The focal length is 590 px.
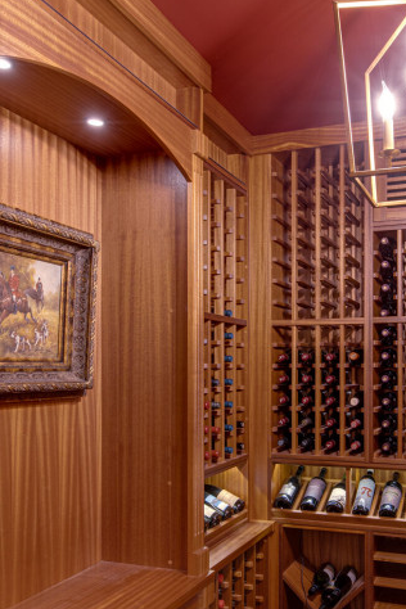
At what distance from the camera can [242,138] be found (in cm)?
291

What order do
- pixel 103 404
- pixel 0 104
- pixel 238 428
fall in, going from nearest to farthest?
pixel 0 104 < pixel 103 404 < pixel 238 428

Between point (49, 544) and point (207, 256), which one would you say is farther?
point (207, 256)

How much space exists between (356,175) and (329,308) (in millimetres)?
1654

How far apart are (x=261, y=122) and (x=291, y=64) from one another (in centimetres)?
59

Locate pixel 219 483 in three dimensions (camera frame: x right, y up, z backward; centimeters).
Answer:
(8, -88, -283)

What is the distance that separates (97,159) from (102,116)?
0.37 meters

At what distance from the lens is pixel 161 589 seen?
195 cm

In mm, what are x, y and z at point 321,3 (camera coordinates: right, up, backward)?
(378, 918, -1905)

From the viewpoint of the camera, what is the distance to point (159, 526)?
2147 millimetres

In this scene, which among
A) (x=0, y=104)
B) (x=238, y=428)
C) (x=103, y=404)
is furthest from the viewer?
(x=238, y=428)

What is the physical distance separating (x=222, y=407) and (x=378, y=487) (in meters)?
0.94

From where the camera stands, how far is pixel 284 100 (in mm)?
2618

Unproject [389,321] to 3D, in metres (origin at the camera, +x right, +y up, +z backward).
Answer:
(0.87, -0.08, -2.66)

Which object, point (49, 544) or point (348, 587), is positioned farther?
point (348, 587)

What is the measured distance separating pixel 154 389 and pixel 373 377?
1084 millimetres

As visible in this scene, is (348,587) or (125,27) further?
(348,587)

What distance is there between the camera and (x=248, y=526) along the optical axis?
2748mm

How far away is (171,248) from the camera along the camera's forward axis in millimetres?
2243

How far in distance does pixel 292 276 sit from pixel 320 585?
153 cm

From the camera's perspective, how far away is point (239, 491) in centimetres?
284

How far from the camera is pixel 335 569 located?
287cm

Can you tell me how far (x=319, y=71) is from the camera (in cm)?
234
